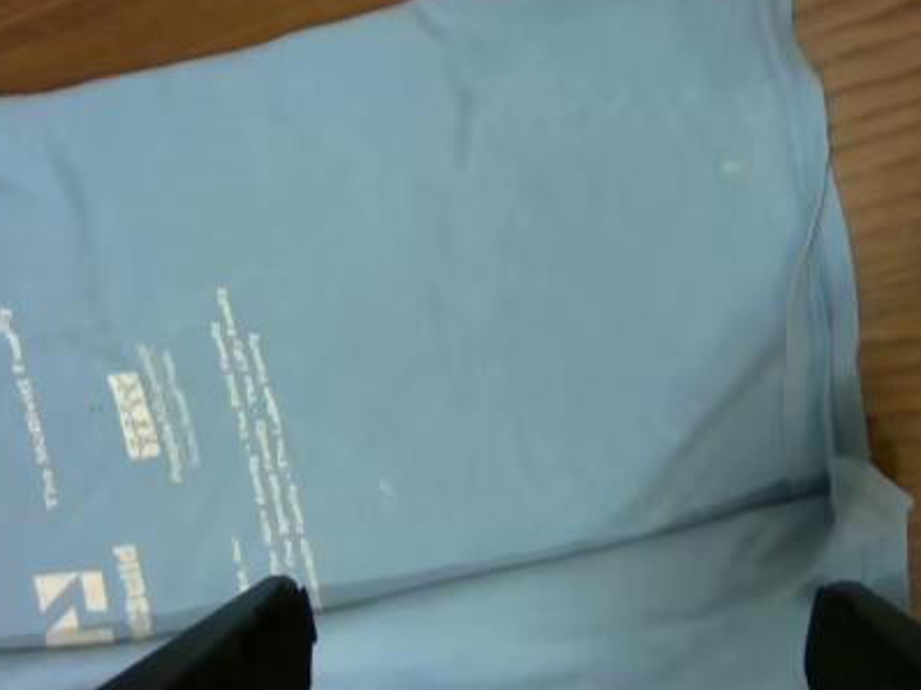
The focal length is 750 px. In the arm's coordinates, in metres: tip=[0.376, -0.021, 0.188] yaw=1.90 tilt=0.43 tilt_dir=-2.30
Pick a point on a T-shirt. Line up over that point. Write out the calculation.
T-shirt: at (357, 309)
Going straight down, the gripper lands at: (673, 407)
Offset right in the image ≈ -0.132 m
Offset up in the image ≈ 0.037 m
Image right, in the arm's axes = (cos(yaw), sin(yaw)) = (cos(1.90), sin(1.90)) = (-0.323, 0.946)
Image up, in the arm's axes = (-sin(yaw), cos(yaw)) = (-0.946, -0.323)
Move = offset right × image right + offset up × image up = -0.132 × (-0.323, 0.946) + 0.037 × (-0.946, -0.323) = (0.008, -0.137) m
Target = tip + move = (0.376, -0.021) + (0.008, -0.137) = (0.384, -0.158) m
Length of the move = √(0.008² + (-0.137)²) = 0.137 m
Already lined up (within 0.02 m)? 0.137 ≥ 0.02, so no
